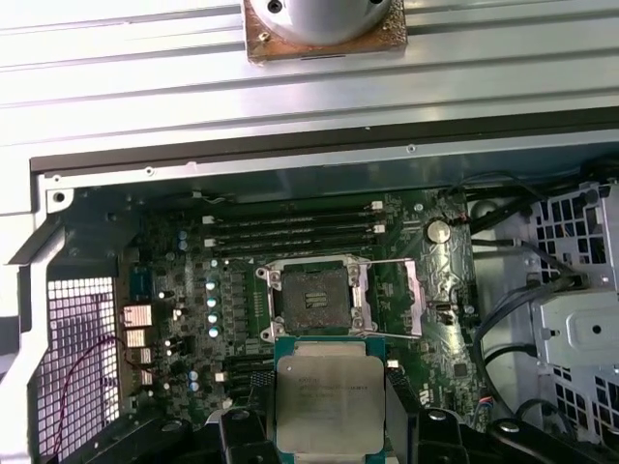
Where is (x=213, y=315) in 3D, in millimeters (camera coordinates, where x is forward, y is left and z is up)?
(333, 82, -69)

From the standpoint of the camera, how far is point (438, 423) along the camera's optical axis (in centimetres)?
10.6

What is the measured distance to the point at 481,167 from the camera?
285 millimetres

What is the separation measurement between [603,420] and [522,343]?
80 mm

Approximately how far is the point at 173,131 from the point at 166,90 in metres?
0.042

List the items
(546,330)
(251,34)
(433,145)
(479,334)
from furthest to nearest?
1. (251,34)
2. (479,334)
3. (546,330)
4. (433,145)

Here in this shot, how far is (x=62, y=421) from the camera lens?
23.3 centimetres

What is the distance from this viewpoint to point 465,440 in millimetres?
102

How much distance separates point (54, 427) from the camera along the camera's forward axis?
0.750ft

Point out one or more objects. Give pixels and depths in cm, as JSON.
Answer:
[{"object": "cpu cover", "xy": [392, 295], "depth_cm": 34.1}]

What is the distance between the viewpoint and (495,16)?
37.7 centimetres

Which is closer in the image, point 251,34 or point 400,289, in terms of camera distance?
point 400,289

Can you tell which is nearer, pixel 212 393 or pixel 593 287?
pixel 593 287

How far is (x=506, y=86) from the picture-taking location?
0.369 m

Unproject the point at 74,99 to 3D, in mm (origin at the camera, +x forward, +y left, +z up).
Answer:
(374, 229, 135)

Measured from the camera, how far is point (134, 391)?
0.323m

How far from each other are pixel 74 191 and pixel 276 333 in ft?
0.642

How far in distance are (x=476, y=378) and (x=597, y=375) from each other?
3.45 inches
